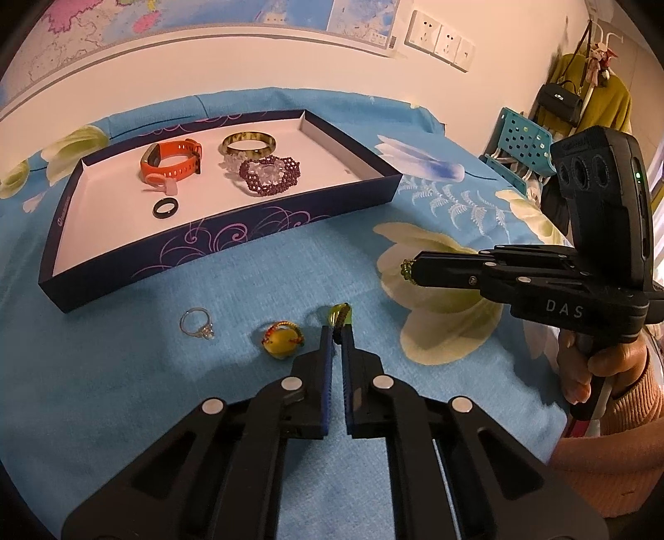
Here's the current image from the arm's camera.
Question: Which is closer to the camera if you compare the surface at (502, 80) and the surface at (216, 231)?
Answer: The surface at (216, 231).

Question: Has the surface at (374, 268) got more than 28 centimeters of space between it and the camera? True or false?
Answer: False.

Question: i need the depth for the surface at (245, 287)
Answer: 14.5 centimeters.

Question: What depth would a depth sensor at the camera report for the surface at (227, 129)?
Answer: 25.5 centimeters.

Question: I'm checking: the surface at (225, 255) further than 7 centimeters from the camera? True or false?
Answer: True.

